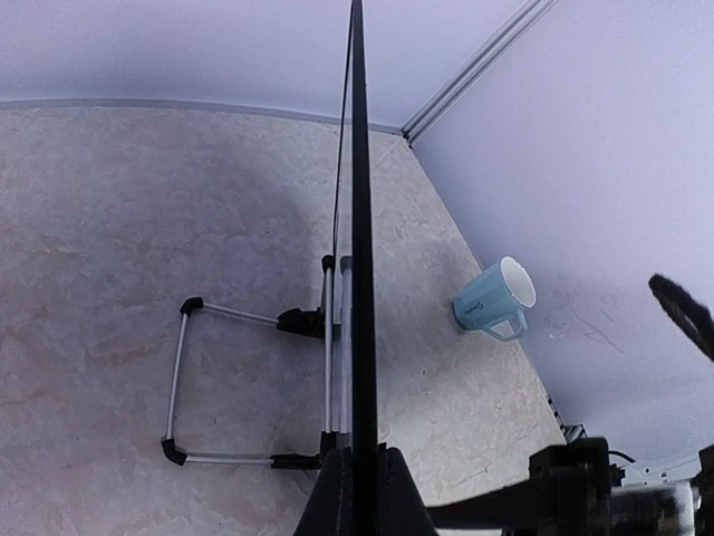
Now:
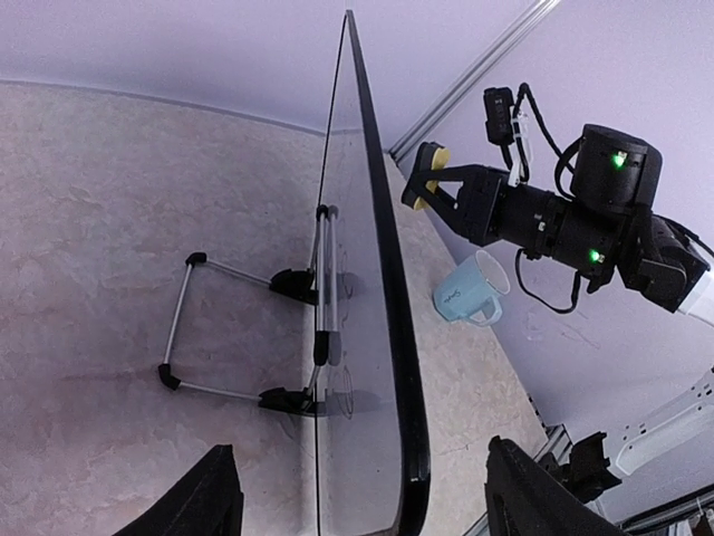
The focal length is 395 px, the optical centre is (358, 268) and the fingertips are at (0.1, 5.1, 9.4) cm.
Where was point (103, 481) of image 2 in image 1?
out of view
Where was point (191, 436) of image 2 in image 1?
[204, 509]
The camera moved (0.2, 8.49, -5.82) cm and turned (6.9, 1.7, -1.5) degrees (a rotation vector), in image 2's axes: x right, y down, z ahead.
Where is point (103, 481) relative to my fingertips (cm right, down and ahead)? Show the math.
In image 1: out of view, so can't triangulate
Estimated depth ≈ 22.8 cm
Right of the camera ≈ -19.6 cm
Down from the camera ≈ 16.4 cm
From the fingertips = (right, down, depth) − fingertips = (-19.6, 16.4, 22.8) − (0.1, 5.1, 9.4) = (-19.7, 11.3, 13.4) cm
Is that point where the fingertips would close? no
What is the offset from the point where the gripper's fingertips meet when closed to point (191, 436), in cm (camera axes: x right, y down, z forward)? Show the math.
In image 1: (204, 509)
Lens distortion: too large to triangulate
Estimated depth ≈ 29.9 cm
Right of the camera ≈ -14.4 cm
Down from the camera ≈ 14.4 cm
From the fingertips = (right, down, depth) − fingertips = (-14.4, 14.4, 29.9) − (0.1, 5.1, 9.4) = (-14.5, 9.3, 20.5) cm
Is that point where the fingertips would close? no
